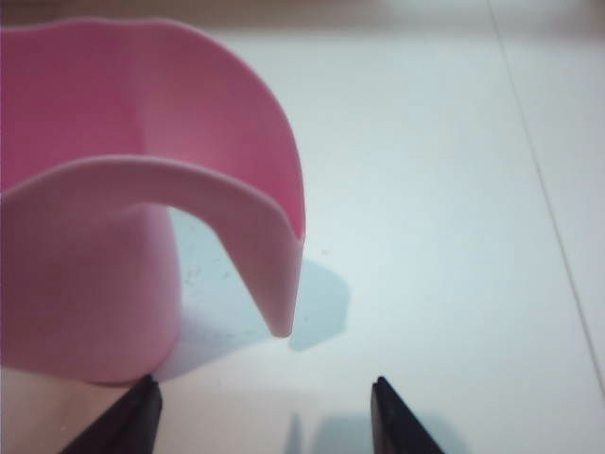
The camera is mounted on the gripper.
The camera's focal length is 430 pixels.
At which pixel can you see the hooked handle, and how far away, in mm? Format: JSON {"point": [269, 285], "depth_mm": 172}
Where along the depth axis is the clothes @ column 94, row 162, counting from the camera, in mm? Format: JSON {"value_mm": null}
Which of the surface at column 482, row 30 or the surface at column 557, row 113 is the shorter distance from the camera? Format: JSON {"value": "surface at column 557, row 113"}
